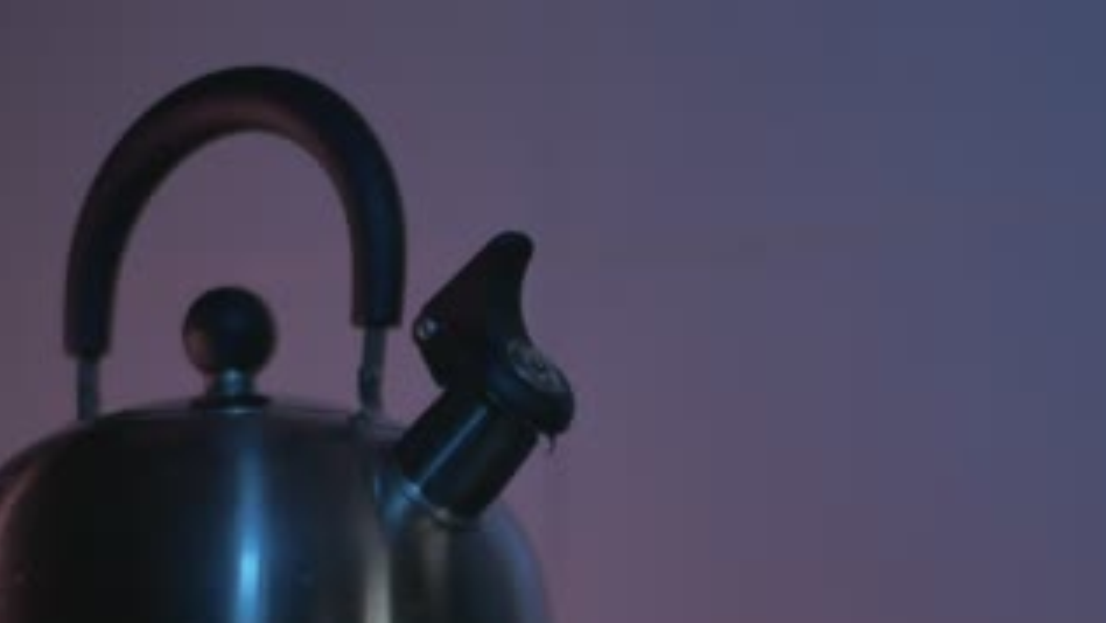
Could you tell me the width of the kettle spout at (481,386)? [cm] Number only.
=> 4.5
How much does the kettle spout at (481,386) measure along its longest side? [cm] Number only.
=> 9.0
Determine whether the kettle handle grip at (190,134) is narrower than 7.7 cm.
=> no
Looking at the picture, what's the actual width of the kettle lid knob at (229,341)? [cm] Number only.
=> 3.0
